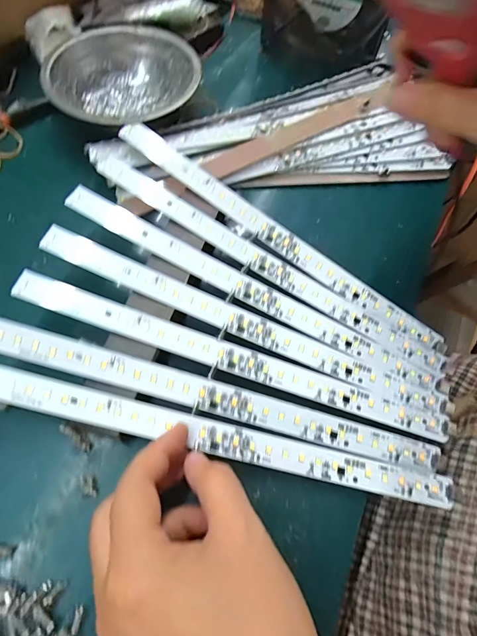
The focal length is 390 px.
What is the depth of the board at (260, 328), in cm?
25.8
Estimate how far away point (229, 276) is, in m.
0.268
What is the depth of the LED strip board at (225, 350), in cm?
24.9
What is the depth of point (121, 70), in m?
0.327
